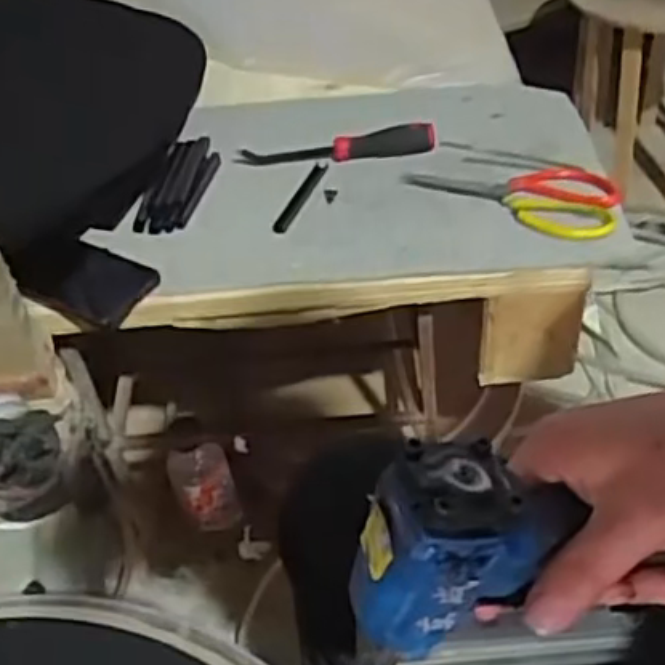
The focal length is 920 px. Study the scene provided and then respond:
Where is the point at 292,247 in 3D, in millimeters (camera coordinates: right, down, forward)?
(-36, -77, 827)

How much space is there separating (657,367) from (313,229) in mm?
679

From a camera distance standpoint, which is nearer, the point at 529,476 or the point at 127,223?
the point at 529,476

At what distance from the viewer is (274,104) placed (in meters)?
1.007

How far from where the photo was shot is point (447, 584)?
369 mm

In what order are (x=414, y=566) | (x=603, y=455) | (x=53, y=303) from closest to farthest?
(x=414, y=566), (x=603, y=455), (x=53, y=303)

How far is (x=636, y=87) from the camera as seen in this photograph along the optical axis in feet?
4.591

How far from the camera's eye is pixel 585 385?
1.296 m

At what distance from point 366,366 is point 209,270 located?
39.6 cm

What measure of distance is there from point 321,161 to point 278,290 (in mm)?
193

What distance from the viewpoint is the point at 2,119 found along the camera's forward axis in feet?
4.191

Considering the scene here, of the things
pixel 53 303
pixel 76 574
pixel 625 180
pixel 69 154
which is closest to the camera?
pixel 76 574

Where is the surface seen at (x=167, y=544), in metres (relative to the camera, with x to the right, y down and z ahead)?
(-0.204, 0.260, 1.155)

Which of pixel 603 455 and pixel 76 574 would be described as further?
pixel 76 574

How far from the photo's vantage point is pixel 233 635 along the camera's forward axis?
3.803ft

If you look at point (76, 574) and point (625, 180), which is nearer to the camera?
point (76, 574)

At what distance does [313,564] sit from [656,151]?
3.811ft

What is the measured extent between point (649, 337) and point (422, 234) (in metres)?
0.660

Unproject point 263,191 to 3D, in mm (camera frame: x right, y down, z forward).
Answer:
(-67, -137, 887)

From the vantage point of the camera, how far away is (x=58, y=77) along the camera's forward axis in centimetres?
124.0

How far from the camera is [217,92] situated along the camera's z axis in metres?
1.092

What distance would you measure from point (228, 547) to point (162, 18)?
2.256ft

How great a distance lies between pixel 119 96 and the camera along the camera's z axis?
123.3cm
